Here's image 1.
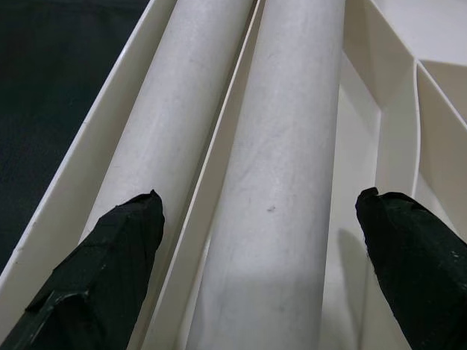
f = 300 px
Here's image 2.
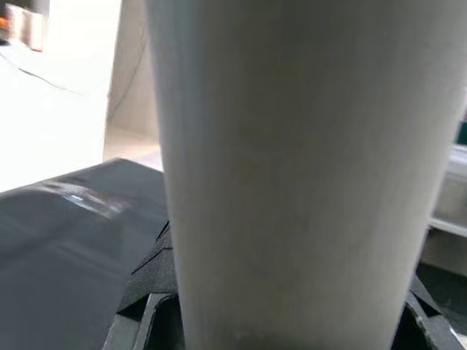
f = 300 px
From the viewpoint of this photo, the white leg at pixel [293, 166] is 2 in away.
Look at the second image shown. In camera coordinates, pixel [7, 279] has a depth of 13 in.
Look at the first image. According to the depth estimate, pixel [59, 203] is 4 in from the camera.
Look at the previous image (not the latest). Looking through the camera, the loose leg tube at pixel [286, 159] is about 4 in away.
